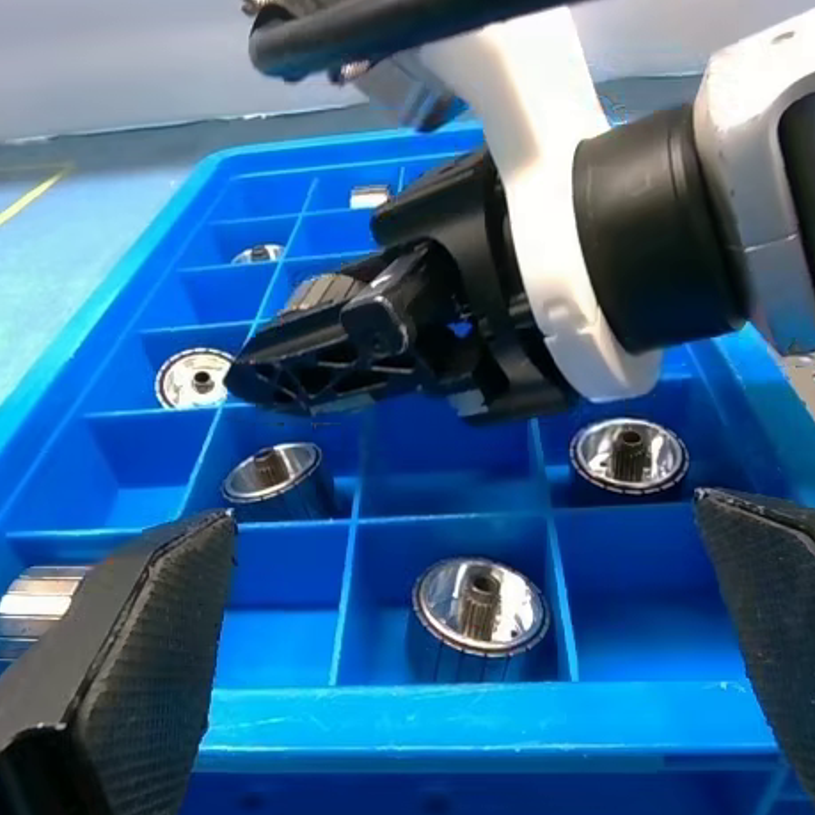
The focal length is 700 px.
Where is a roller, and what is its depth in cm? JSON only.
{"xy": [482, 611], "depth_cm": 16.9}
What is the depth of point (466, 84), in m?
0.126
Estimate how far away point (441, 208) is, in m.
0.146
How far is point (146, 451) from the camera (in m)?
0.241
